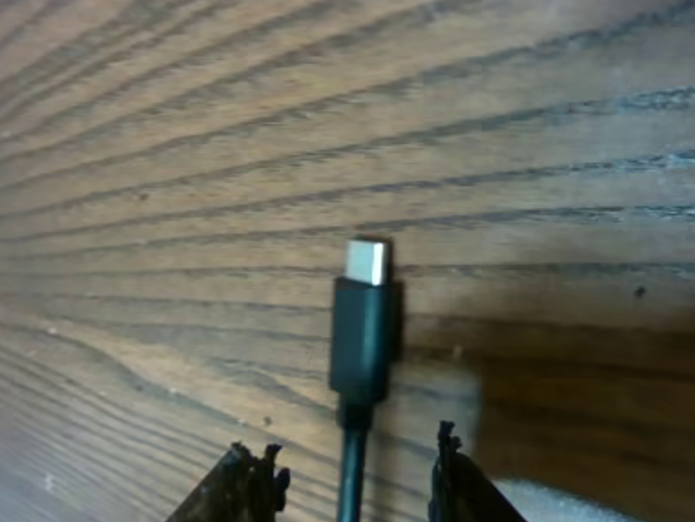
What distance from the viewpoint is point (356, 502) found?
0.115m

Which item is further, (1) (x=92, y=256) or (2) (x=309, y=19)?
(1) (x=92, y=256)

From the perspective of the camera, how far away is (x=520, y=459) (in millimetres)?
97

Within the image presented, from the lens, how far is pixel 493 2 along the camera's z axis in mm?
82

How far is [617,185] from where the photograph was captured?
7.8 centimetres

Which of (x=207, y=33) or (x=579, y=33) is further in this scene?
(x=207, y=33)

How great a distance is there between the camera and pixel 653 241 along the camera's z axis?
78 mm

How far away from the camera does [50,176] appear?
0.160m

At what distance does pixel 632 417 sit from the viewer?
8.5cm

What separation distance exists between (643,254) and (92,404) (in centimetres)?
16.0

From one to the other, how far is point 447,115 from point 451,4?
1.6cm

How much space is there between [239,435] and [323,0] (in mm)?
97

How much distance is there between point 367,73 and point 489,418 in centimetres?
6.1

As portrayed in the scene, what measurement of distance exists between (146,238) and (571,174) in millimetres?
99

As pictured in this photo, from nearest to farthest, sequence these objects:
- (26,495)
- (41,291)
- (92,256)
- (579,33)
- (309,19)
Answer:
(579,33) < (309,19) < (92,256) < (41,291) < (26,495)

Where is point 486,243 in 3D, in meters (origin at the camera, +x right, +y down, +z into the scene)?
(0.022, -0.003, 0.092)

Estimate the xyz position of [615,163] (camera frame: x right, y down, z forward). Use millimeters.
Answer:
(36, -13, 78)

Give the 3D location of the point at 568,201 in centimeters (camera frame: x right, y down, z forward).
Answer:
(3.1, -0.8, 8.3)

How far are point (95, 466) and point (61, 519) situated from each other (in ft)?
0.155

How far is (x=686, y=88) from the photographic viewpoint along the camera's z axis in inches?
2.80

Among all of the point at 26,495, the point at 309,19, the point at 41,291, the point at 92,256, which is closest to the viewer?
the point at 309,19

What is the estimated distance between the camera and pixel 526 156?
85 mm

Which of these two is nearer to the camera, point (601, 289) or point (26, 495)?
point (601, 289)
